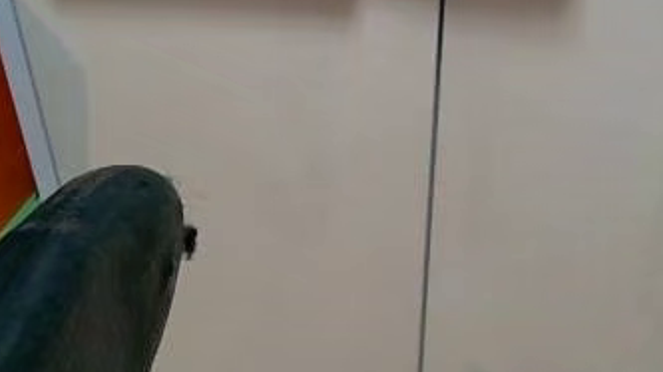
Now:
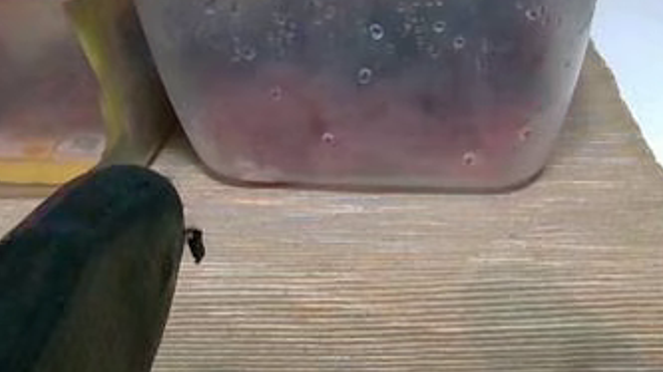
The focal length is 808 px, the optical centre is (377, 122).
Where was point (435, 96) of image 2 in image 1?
out of view
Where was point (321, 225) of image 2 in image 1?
out of view
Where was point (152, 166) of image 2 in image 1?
out of view
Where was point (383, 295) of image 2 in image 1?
out of view
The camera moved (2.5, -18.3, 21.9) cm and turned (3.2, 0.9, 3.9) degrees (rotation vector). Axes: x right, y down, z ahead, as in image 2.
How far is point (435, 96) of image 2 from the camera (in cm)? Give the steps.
Same point in image 1: out of view, so can't triangulate
Depth ≈ 18.0 cm
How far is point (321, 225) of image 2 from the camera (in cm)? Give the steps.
Same point in image 1: out of view, so can't triangulate
Depth ≈ 18.1 cm
